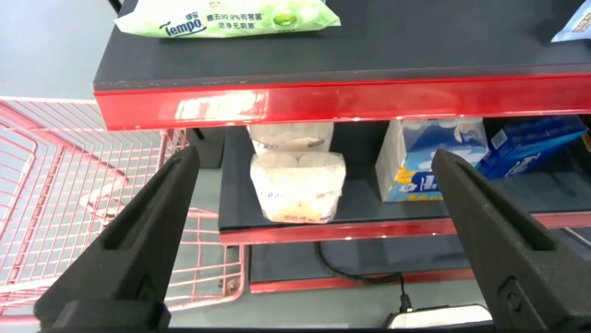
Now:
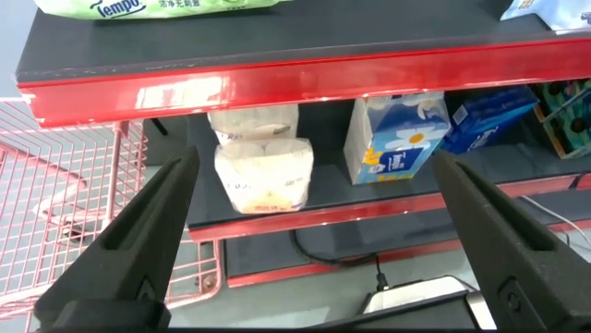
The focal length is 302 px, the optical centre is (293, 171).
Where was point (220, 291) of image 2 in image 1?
[242, 296]
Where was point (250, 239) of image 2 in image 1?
[275, 247]
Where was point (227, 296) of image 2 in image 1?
[249, 301]
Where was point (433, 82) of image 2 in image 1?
[471, 109]
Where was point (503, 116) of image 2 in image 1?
[546, 143]
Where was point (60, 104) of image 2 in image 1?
[126, 110]
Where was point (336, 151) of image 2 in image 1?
[368, 167]
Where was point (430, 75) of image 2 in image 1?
[469, 102]
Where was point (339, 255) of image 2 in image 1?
[363, 272]
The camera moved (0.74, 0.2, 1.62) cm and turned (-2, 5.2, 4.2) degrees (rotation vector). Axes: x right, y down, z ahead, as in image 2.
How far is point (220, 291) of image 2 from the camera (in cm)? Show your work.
Match in image 1: (242, 296)
Lens distortion: small
Corrected for the turn = (242, 296) rotated by (2, -5.2, -4.2) degrees = (223, 290)
Disparity in x = 223 - 220 = 3 px, too small to triangulate
Depth ≈ 104.2 cm
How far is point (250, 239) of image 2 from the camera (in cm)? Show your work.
Match in image 1: (275, 247)
Lens distortion: small
Corrected for the turn = (275, 247) rotated by (2, -5.2, -4.2) degrees = (253, 239)
Disparity in x = 253 - 250 = 3 px, too small to triangulate
Depth ≈ 102.4 cm
